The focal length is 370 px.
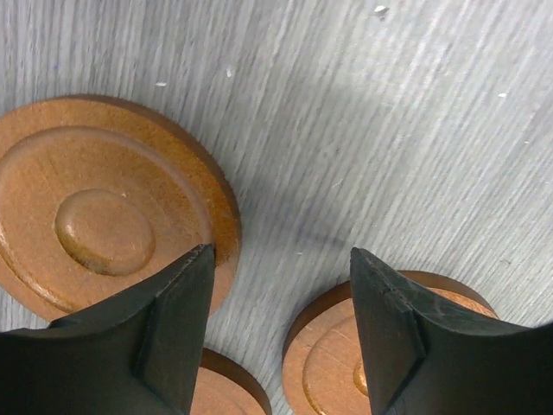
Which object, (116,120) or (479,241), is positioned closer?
(116,120)

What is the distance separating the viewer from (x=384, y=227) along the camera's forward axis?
0.504 feet

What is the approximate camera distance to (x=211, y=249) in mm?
143

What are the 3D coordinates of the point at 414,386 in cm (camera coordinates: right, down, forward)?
(2.8, 3.6, 7.4)

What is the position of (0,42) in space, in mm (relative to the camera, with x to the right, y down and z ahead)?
(-95, -57, 131)

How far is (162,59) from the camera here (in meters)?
0.13

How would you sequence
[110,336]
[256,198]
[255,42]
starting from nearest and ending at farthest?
[110,336] → [255,42] → [256,198]

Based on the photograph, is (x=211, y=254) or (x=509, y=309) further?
(x=509, y=309)

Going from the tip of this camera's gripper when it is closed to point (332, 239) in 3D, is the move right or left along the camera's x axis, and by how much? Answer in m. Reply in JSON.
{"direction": "right", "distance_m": 0.022}

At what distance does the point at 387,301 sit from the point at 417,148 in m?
0.07

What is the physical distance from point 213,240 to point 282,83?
65 millimetres

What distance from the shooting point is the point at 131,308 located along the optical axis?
85 mm

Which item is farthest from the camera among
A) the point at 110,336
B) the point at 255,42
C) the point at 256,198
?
the point at 256,198

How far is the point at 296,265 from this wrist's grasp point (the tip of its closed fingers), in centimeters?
1.7

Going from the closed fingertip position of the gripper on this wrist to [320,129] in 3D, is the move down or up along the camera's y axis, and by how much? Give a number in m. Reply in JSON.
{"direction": "up", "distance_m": 0.048}

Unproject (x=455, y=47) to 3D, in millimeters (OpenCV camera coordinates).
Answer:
(60, -54, 123)

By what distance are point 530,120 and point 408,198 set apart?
51 mm

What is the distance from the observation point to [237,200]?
152mm

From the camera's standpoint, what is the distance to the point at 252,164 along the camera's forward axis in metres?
0.14

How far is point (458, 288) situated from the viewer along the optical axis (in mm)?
157

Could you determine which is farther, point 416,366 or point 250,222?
point 250,222

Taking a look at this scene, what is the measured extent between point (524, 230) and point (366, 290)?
0.08 m

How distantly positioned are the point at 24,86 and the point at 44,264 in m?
0.07

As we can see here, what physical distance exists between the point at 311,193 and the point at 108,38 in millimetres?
90

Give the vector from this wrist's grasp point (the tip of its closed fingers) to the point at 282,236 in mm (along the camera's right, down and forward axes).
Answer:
(1, -7, 8)

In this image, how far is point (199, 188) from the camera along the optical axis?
0.457ft

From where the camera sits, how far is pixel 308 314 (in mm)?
168
